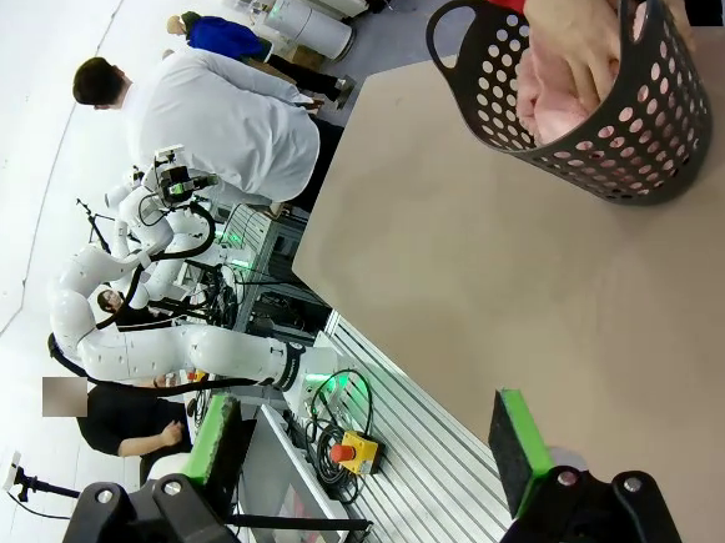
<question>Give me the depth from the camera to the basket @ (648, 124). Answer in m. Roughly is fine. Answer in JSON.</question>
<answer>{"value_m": 0.31}</answer>
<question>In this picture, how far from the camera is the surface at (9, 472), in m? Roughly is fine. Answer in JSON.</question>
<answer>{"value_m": 0.46}</answer>
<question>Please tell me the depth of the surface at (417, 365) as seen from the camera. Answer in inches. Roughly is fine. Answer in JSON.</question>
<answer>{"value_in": 27}</answer>
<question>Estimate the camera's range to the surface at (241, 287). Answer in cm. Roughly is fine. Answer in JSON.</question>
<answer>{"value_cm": 230}</answer>
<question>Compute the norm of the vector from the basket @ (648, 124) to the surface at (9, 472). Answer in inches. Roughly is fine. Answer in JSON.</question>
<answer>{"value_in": 34}</answer>
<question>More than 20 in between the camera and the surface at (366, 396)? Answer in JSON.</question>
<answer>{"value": true}</answer>
